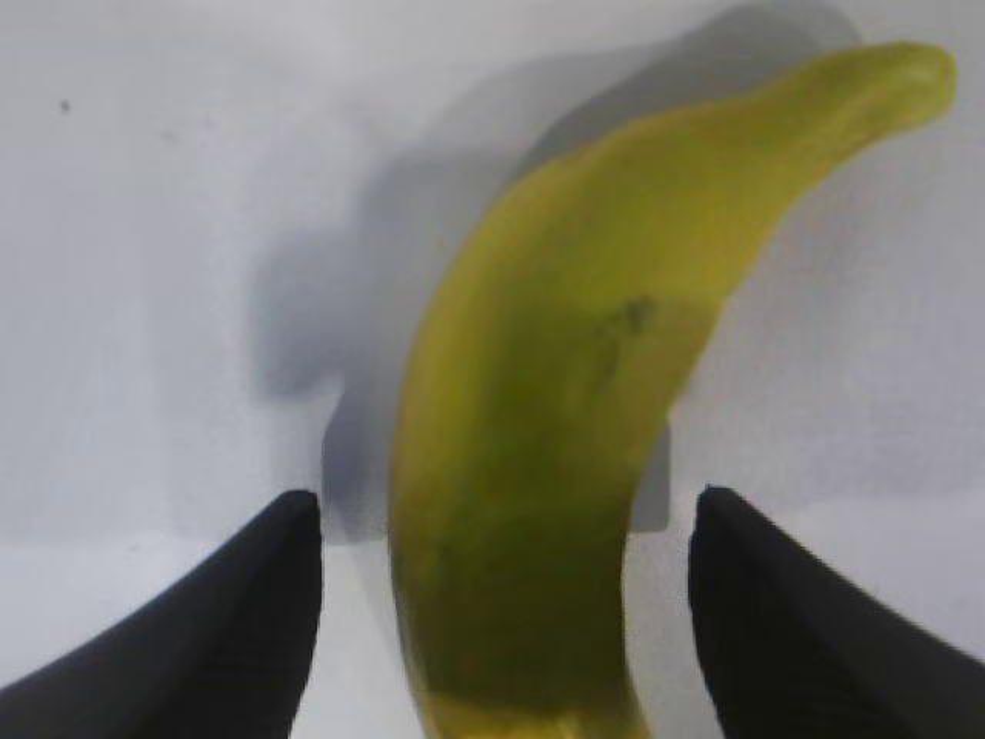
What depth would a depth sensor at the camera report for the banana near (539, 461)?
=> 3.5 inches.
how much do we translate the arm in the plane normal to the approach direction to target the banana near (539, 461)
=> 0.1 inches right, 1.1 inches up.
